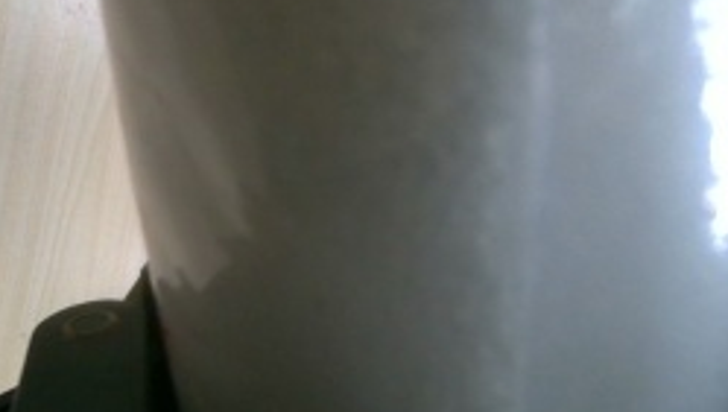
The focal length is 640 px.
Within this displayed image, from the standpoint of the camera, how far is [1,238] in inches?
8.89

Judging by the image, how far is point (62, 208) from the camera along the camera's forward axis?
0.26m

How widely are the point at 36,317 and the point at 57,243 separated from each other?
0.03 metres

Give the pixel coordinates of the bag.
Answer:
[437,165]

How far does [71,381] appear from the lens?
68mm

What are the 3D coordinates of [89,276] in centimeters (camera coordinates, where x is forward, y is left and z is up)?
(29.1, 12.5, -3.2)

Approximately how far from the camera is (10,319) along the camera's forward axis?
24.5 centimetres

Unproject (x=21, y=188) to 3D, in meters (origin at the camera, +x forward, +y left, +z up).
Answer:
(0.229, 0.123, 0.006)

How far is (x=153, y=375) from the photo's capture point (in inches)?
2.81

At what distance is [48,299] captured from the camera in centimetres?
26.6

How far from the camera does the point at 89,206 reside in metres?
0.27

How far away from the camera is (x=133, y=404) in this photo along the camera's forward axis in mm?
65
